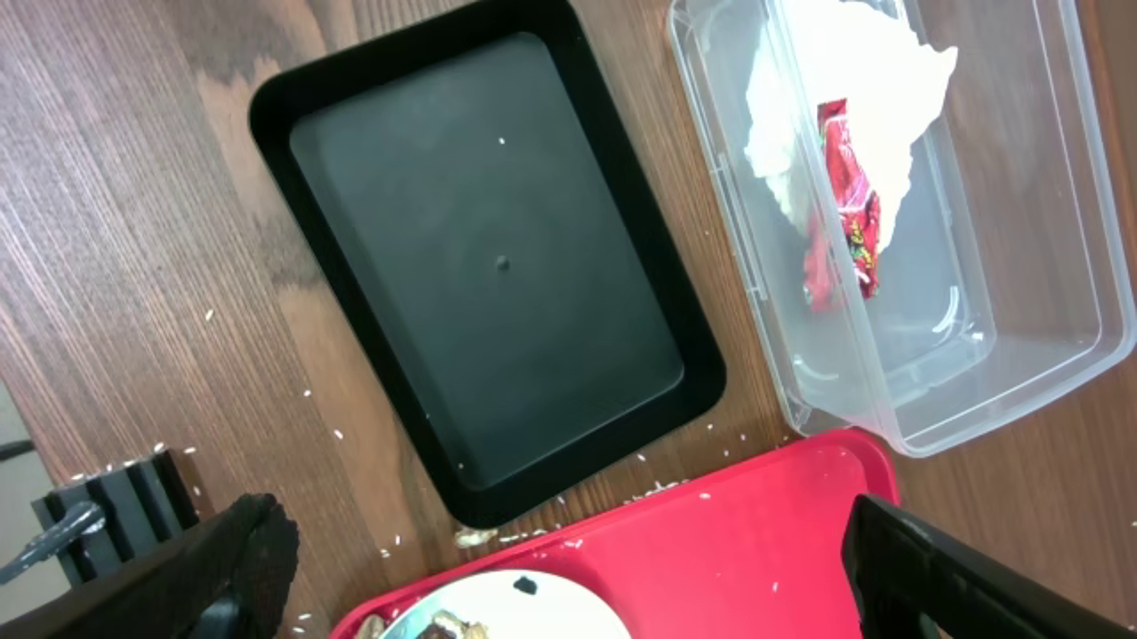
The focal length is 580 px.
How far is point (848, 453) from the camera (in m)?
0.42
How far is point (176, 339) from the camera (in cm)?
31.9
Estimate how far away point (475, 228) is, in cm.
35.2
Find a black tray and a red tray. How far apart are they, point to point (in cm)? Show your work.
Black tray: at (445, 142), depth ≈ 34.5 cm
Red tray: at (707, 560), depth ≈ 40.1 cm
Offset in the image plane ≈ 32.3 cm
Depth offset = 40.1 - 34.5 = 5.6 cm
Straight-line distance = sqrt(offset in the image plane^2 + depth offset^2) = sqrt(32.3^2 + 5.6^2) = 32.8 cm
